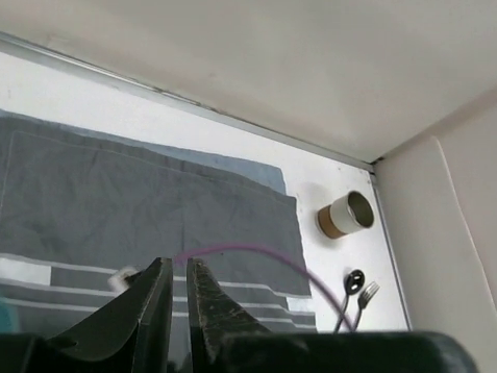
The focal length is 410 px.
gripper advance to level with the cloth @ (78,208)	10.8 in
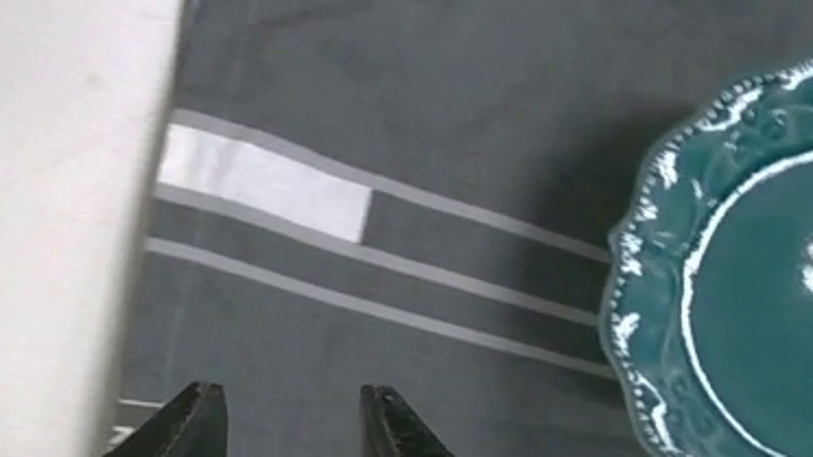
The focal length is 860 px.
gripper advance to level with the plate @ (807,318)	5.1 in
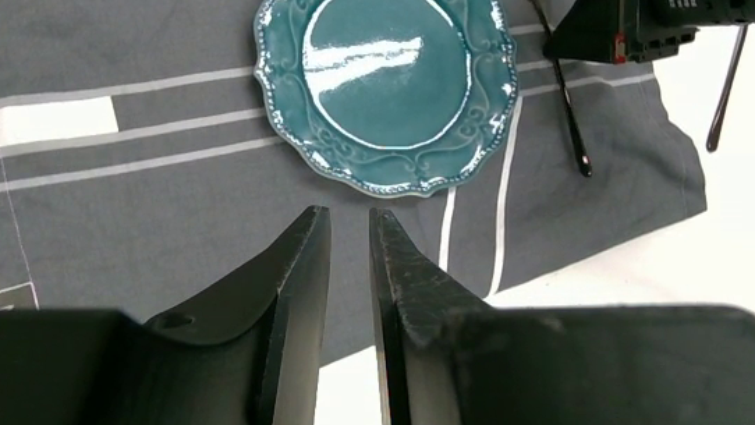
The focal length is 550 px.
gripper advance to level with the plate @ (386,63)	9.2 in
